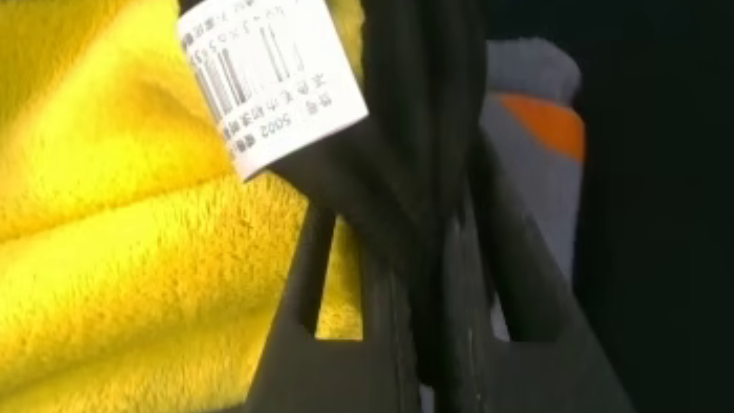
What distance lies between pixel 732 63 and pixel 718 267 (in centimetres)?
9.0

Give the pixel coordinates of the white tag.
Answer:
(271, 55)

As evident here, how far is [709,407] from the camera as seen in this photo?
0.253m

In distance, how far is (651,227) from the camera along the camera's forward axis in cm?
27.3

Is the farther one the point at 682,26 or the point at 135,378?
the point at 682,26

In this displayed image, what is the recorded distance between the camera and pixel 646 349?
261mm

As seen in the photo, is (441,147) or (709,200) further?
(709,200)

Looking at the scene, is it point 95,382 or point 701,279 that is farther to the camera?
point 701,279

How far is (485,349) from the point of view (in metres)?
0.081

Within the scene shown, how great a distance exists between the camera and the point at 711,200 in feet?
0.900

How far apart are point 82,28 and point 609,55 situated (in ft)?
0.743

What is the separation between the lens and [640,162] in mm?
281

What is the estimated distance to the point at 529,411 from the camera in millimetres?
76

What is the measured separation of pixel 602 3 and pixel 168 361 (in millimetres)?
250

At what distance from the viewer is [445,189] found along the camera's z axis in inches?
3.87

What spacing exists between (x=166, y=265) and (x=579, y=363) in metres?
0.078

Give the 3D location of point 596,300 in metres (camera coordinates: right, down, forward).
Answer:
(0.088, 0.036, 0.267)

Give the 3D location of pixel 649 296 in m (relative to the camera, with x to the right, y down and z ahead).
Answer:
(0.108, 0.034, 0.266)
